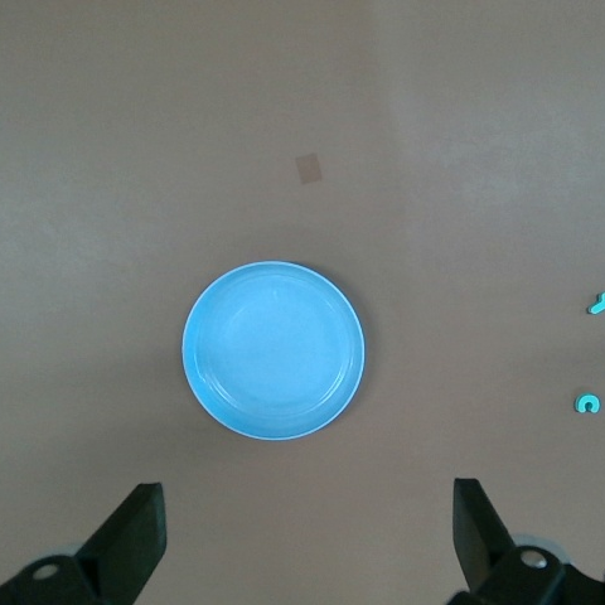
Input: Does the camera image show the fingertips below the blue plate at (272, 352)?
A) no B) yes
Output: B) yes
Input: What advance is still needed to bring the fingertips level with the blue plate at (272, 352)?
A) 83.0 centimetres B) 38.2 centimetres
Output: B) 38.2 centimetres
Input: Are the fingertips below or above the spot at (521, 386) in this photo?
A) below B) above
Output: A) below
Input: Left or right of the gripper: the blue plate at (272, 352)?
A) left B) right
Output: A) left
